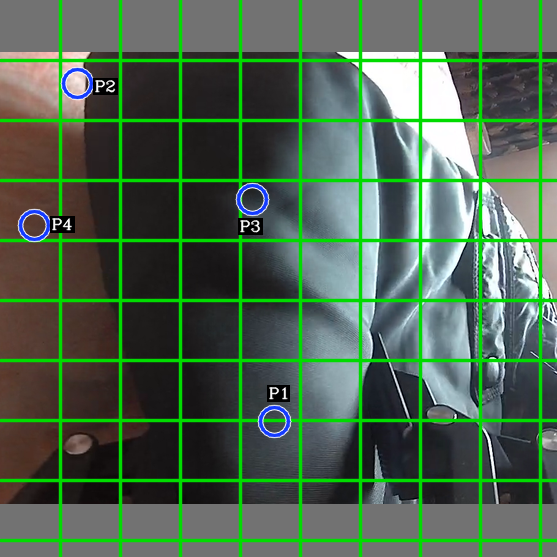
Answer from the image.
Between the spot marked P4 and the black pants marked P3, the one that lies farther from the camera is the spot marked P4.
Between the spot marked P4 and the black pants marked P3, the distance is 107 mm.
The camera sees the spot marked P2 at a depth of 142 mm.
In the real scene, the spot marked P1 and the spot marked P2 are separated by 167 mm, point to point.
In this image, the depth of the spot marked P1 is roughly 74 mm.
